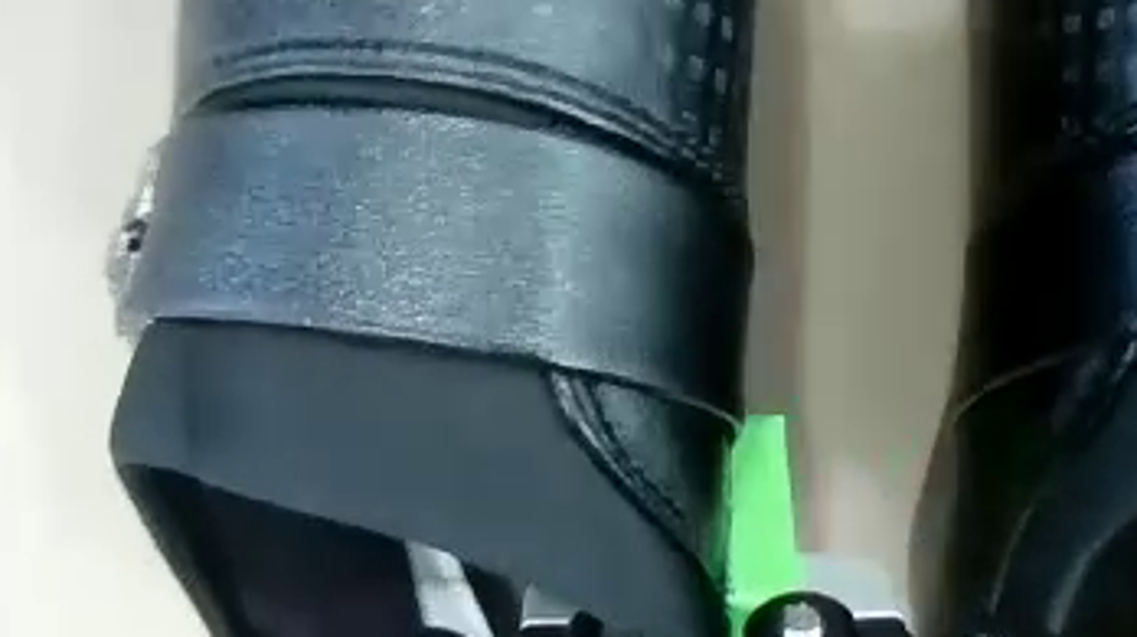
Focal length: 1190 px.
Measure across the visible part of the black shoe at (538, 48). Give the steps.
Actual span ≈ 5.7 cm
Endpoints: (186, 27), (747, 61)
Apparent span = √((747 − 186)² + (61 − 27)²) = 562 px
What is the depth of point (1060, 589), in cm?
12.7
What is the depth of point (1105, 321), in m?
0.12
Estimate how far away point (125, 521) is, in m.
0.23
